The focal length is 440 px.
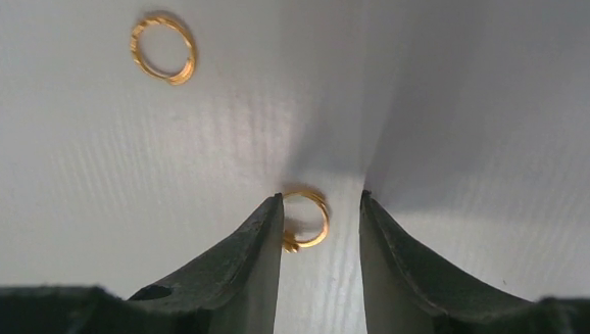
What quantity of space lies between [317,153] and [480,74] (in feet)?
0.180

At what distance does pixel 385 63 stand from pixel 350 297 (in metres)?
0.095

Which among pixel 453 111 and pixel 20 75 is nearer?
pixel 453 111

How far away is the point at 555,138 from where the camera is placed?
12.0 centimetres

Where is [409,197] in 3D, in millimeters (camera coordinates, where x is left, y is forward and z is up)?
(-38, 142, -10)

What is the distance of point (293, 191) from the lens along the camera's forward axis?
154 millimetres

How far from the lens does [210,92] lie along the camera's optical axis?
142mm

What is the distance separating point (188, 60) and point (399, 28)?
6.5cm

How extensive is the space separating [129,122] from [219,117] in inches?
1.37

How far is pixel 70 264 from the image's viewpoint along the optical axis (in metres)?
0.208

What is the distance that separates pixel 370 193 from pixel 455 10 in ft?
0.204

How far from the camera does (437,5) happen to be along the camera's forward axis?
0.111 metres

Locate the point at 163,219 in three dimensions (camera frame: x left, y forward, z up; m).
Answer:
(0.051, 0.177, -0.020)

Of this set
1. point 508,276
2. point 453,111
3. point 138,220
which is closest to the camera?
point 453,111

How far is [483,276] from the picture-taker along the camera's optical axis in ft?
0.495

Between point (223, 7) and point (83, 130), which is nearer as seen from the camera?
point (223, 7)

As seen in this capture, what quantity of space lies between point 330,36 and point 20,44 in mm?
106

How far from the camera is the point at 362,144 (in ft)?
0.450

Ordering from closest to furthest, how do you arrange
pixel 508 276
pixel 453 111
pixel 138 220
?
1. pixel 453 111
2. pixel 508 276
3. pixel 138 220

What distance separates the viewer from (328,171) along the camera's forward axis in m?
0.146

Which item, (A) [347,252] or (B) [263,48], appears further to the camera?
(A) [347,252]

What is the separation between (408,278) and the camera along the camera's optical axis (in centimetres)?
8.0

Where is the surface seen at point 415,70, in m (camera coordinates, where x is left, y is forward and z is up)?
(-0.034, 0.121, 0.027)
